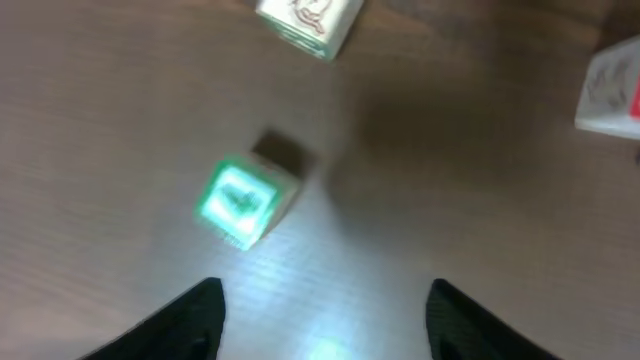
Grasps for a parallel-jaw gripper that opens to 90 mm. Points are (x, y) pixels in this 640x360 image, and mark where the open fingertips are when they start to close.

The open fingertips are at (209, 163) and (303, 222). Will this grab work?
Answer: Yes

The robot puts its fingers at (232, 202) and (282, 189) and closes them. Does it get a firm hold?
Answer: No

